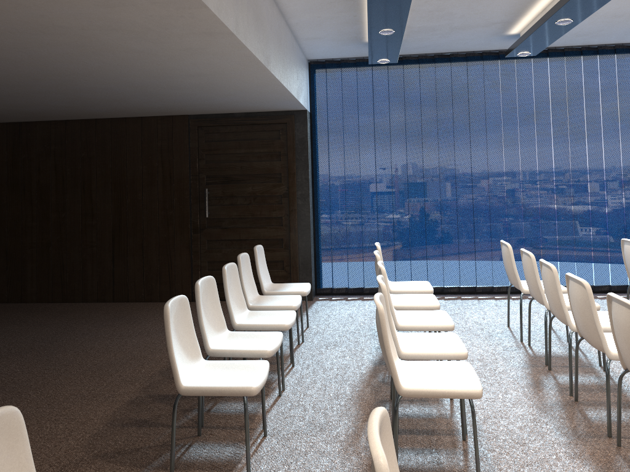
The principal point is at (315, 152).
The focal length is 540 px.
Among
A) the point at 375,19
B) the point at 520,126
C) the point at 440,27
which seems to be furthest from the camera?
the point at 520,126

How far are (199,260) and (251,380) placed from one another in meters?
4.26

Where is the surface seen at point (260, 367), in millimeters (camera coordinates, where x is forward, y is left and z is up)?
(3177, 321, -1264)

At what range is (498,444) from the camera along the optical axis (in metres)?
3.12

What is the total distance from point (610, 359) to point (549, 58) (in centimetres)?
460

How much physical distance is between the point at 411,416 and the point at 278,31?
331 centimetres

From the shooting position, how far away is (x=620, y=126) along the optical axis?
22.3 feet

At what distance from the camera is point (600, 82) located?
6.84m

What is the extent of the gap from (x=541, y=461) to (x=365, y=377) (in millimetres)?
1554

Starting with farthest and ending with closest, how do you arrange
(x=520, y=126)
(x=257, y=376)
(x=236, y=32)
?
1. (x=520, y=126)
2. (x=236, y=32)
3. (x=257, y=376)

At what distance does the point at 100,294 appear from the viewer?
7165mm

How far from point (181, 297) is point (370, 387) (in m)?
1.70

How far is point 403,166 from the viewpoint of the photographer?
23.2 ft

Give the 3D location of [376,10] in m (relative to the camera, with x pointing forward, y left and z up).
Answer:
(4.40, -0.50, 1.16)

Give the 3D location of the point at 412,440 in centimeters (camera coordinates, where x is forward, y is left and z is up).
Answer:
(320, -58, -171)

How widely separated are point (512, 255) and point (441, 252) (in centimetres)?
194

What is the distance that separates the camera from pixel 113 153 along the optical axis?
23.7 ft

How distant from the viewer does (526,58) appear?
6971mm

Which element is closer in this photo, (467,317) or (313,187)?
(467,317)

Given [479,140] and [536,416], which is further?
[479,140]

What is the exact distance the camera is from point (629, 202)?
6746 mm

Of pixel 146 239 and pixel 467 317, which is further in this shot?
pixel 146 239

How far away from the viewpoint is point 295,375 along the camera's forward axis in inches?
170
